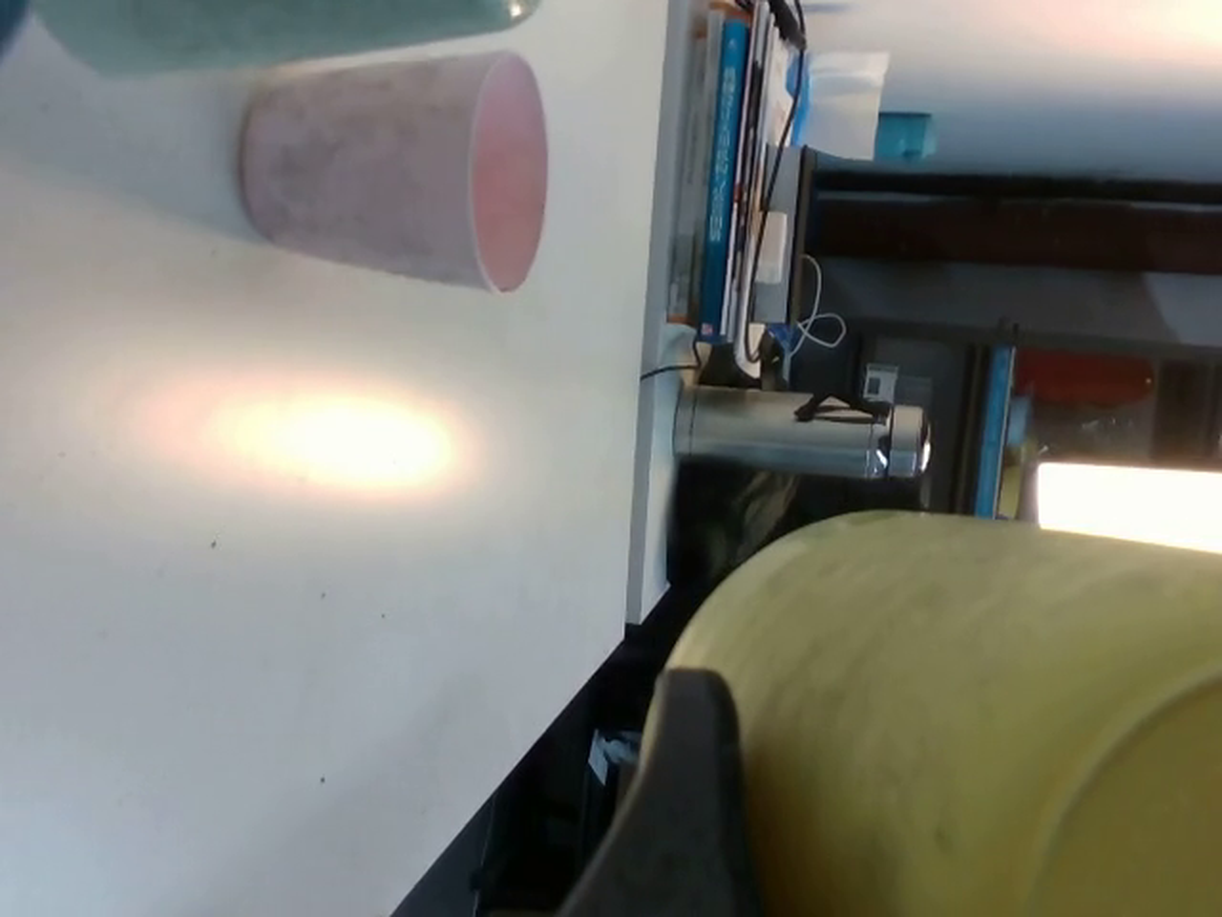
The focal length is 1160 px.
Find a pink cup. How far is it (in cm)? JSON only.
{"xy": [401, 167], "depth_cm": 30.0}
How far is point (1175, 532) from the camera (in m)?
1.154
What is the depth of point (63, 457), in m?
0.266
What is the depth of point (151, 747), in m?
0.307
